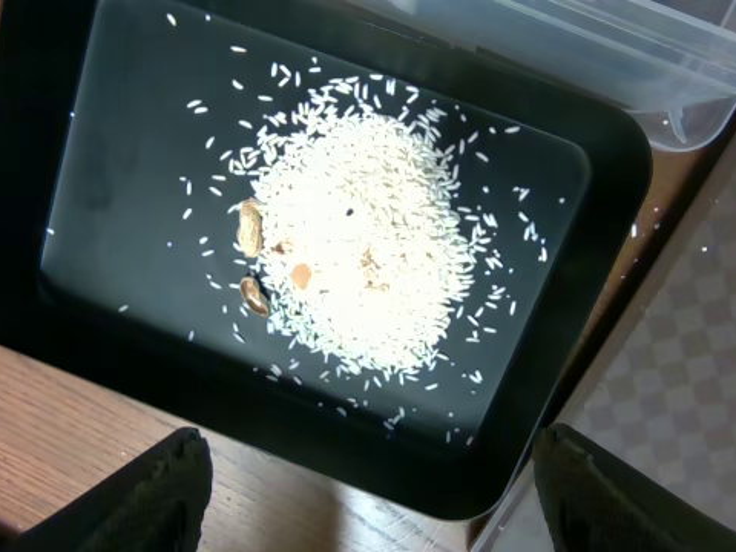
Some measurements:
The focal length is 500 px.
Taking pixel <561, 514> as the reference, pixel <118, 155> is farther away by 17 centimetres.
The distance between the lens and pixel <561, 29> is 16 centimetres.
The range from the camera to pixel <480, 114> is 23 centimetres.
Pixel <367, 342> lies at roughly 25 centimetres from the camera.
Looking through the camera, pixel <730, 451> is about 24 centimetres away.
